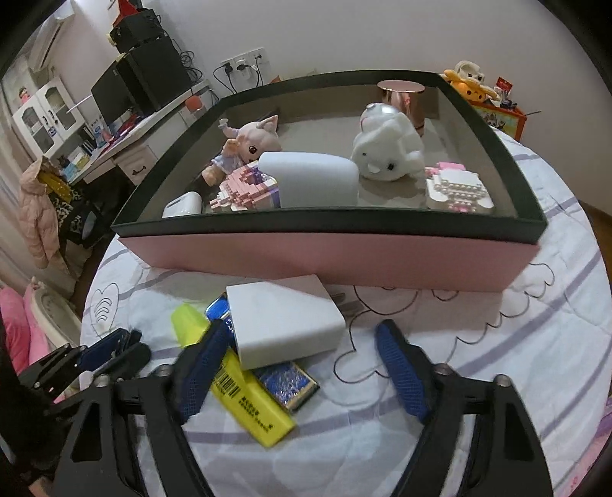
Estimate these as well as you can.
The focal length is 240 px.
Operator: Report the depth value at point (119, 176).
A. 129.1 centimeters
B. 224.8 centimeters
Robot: A
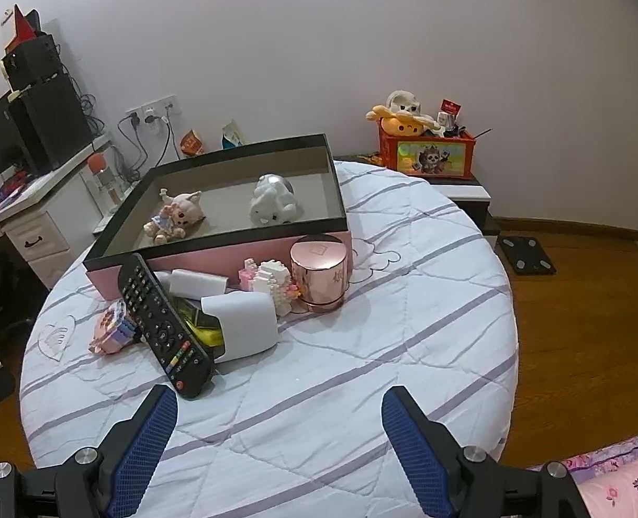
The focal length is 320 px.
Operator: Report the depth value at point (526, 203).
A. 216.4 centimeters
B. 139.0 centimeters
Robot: B
